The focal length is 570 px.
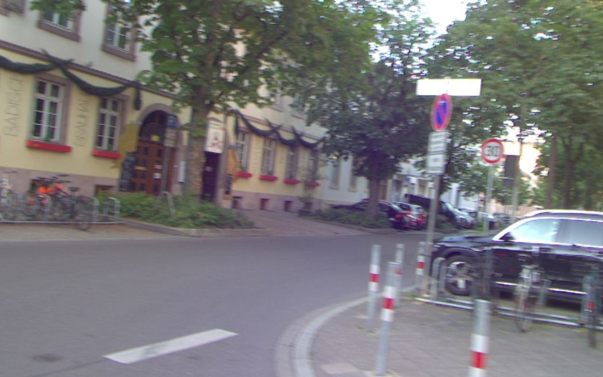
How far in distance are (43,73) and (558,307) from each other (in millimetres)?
16291

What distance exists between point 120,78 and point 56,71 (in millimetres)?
2561

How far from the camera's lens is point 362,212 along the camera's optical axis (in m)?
29.6

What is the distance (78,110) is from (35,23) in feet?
9.59

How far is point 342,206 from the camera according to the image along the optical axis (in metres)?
31.6

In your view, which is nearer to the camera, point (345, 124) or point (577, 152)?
point (345, 124)

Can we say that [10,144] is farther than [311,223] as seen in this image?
No

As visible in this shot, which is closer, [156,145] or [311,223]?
[156,145]

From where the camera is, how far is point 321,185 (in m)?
35.3

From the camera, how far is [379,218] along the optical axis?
28.1m

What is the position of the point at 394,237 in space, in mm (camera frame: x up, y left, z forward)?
(-2190, -4274, 25837)

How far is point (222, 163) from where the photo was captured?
2707cm

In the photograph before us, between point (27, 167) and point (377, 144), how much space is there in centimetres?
1427

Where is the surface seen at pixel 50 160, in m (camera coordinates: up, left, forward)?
(0.86, 8.08, 19.03)

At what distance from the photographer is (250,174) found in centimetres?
2829

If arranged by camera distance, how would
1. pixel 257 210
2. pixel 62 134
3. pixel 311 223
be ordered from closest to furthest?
pixel 62 134 < pixel 311 223 < pixel 257 210

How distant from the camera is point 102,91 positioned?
66.6ft

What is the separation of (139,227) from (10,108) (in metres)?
5.90

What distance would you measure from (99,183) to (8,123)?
3.80 metres

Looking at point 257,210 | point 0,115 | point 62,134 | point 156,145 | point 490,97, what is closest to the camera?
point 490,97

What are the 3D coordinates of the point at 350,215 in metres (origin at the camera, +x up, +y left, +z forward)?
(-1.29, -2.45, 27.55)

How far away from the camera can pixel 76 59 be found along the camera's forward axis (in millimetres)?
19524

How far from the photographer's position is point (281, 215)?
2818 centimetres
